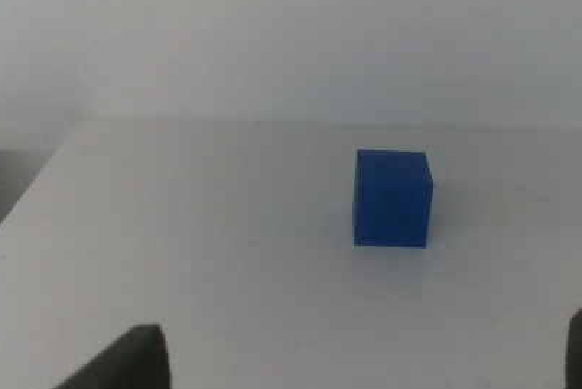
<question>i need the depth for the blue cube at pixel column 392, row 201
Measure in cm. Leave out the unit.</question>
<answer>44.1</answer>
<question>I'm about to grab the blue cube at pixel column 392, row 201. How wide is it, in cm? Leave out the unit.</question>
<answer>5.2</answer>
